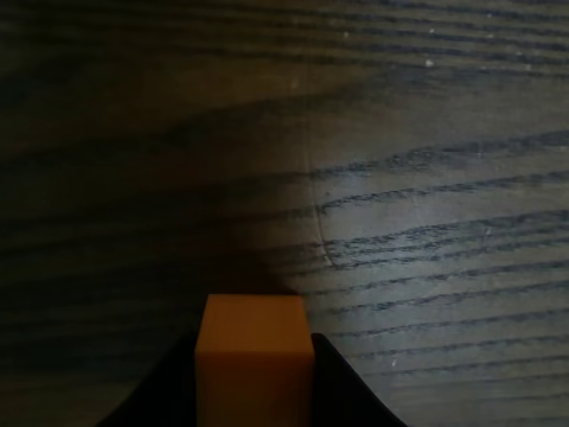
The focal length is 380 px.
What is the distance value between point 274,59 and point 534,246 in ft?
0.288

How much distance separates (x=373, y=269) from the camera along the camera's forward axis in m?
0.109

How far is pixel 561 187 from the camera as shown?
0.109 metres

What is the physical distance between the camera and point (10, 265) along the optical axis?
95 millimetres

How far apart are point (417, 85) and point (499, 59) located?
0.068 feet

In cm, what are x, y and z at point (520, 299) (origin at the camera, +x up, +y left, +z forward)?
(-2.5, -6.8, 11.7)

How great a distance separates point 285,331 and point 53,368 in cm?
7.1

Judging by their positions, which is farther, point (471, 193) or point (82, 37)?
point (471, 193)

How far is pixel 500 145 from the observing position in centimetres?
10.4

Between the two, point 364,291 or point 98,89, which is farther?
point 364,291

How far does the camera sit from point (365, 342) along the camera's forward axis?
0.114 m

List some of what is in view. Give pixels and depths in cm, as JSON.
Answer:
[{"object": "orange cube", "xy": [254, 349], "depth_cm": 8.2}]

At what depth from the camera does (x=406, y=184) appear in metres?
0.104

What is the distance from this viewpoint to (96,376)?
0.351 feet

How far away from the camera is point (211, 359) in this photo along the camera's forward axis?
3.16 inches

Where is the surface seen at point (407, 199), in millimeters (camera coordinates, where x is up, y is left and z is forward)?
(4, -32, 105)

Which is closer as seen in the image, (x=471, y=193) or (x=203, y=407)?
(x=203, y=407)

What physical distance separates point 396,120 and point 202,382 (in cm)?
7.7
